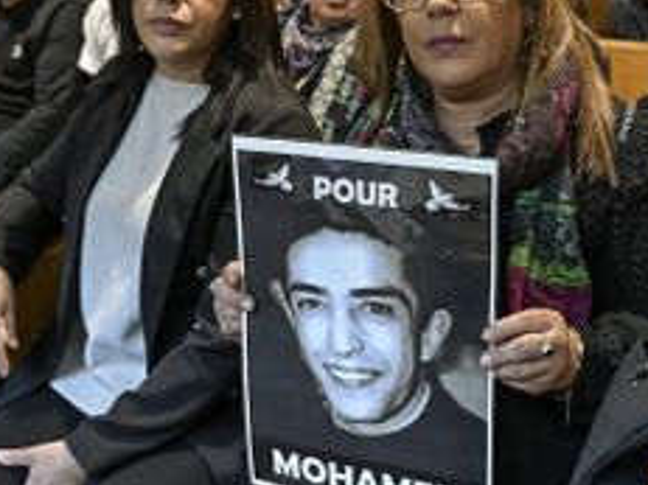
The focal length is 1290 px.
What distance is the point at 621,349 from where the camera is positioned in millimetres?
1355

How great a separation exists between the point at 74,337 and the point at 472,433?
794 mm

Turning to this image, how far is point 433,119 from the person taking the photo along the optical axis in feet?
5.04

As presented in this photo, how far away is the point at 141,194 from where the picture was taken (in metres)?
1.82

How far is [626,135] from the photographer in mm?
1418

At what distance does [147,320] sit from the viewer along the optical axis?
1.79 m

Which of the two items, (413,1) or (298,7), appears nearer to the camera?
(413,1)

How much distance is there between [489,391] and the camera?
4.21 feet

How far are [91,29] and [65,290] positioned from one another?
4.56 feet

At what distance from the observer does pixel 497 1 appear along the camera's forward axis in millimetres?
1443

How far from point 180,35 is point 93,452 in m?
0.58

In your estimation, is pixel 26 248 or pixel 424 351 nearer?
pixel 424 351

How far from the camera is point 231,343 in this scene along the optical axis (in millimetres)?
1623

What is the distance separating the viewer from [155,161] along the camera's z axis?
5.99ft

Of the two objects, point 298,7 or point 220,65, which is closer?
point 220,65

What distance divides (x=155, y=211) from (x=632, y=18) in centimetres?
187

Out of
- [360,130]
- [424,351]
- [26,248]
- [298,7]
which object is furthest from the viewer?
[298,7]

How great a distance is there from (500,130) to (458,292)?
30cm

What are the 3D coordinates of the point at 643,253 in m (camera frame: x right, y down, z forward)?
(0.35, 0.01, 1.40)

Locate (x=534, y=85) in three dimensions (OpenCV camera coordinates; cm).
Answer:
(24, -18, 145)

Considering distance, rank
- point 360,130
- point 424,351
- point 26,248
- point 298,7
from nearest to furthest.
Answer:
point 424,351, point 360,130, point 26,248, point 298,7

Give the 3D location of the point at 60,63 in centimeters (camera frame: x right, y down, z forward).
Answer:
(-64, -43, 316)

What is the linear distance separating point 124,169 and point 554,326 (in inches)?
31.3
